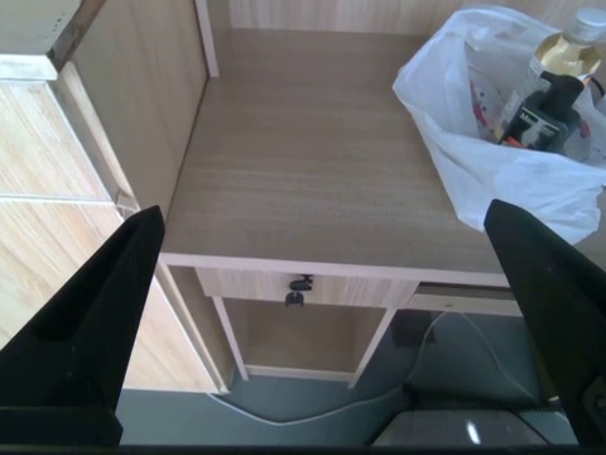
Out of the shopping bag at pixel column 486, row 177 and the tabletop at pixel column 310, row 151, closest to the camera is the shopping bag.
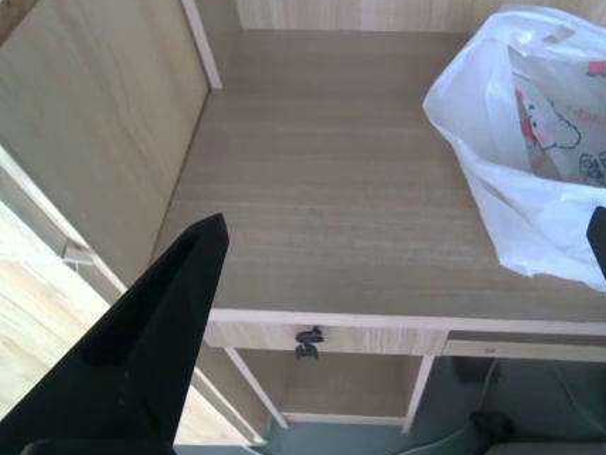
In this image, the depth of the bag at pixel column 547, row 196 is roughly 0.394 m.
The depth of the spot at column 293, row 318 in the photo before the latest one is 1.042 m.
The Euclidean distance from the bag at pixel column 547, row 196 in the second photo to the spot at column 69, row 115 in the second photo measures 0.384 m.
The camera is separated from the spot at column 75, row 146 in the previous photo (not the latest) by 0.312 m.
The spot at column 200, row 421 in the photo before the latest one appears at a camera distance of 0.996 m.
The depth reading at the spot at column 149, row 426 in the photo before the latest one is 0.983 m.
